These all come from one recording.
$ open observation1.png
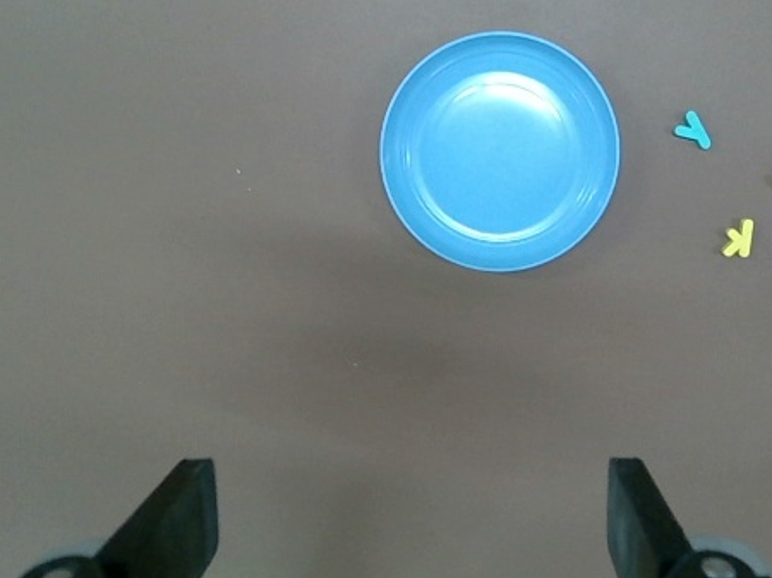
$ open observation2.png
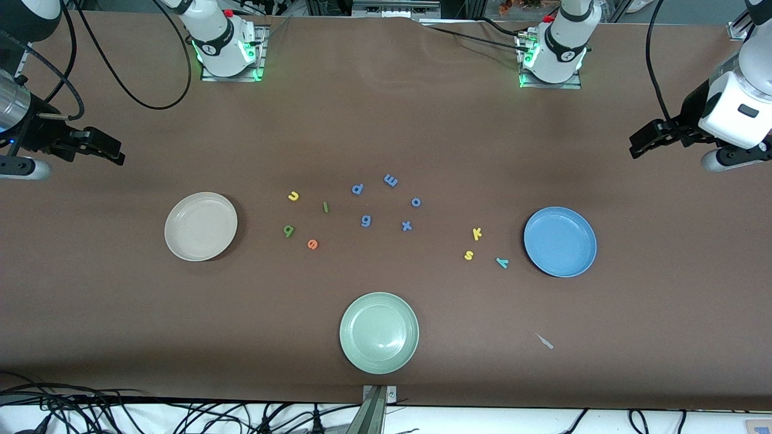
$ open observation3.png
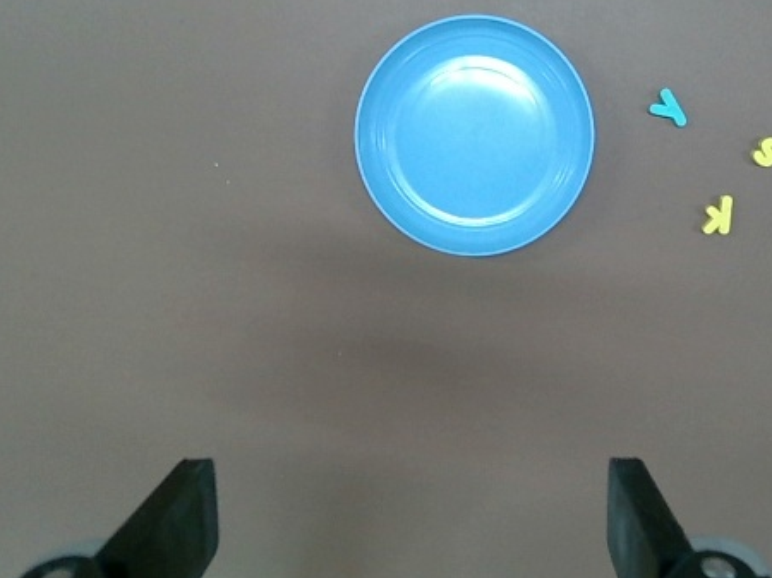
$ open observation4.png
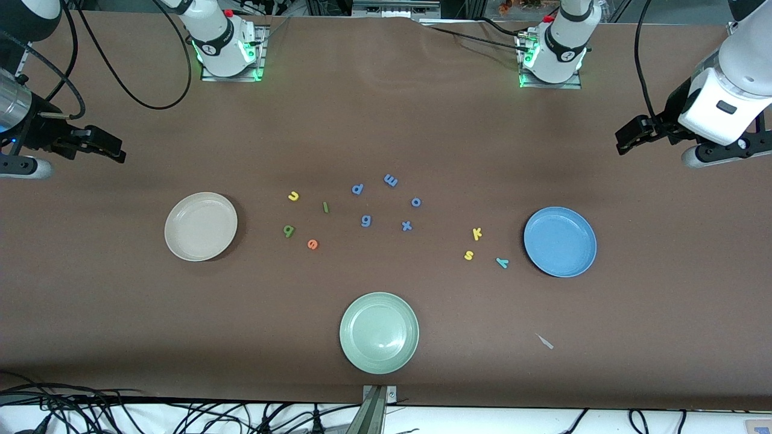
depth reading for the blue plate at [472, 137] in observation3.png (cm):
56.4
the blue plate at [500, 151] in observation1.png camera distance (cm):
56.5
